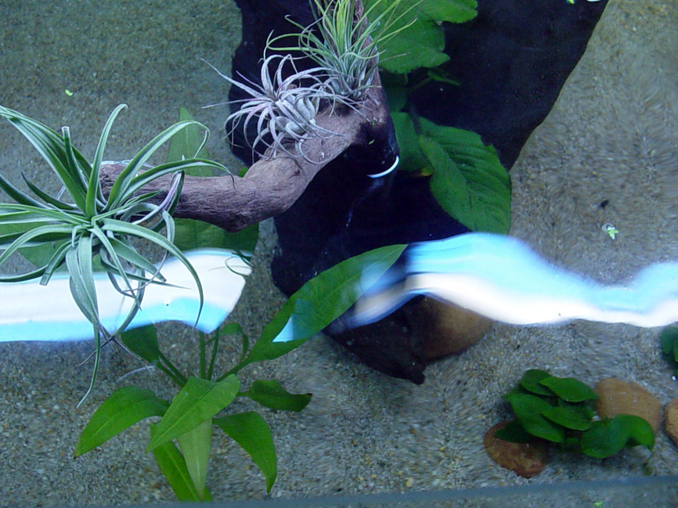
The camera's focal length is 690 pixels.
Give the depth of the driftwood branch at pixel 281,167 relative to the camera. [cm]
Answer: 49.1 centimetres.
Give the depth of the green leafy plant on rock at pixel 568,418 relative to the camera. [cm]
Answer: 55.1 centimetres.
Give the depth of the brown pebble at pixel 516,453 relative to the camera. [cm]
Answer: 56.0 centimetres.
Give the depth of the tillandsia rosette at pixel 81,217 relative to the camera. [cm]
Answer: 42.0 centimetres.
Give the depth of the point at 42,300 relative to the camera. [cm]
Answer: 63.9 centimetres.
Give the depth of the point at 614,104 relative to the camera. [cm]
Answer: 73.5 centimetres.
